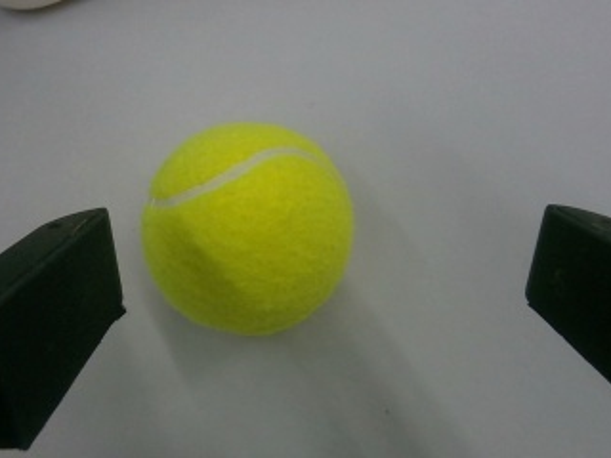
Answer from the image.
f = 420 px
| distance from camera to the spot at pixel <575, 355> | 0.157 m |
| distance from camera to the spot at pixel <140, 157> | 0.186 m |
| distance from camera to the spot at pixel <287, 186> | 0.110 m |
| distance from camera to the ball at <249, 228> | 0.106 m |
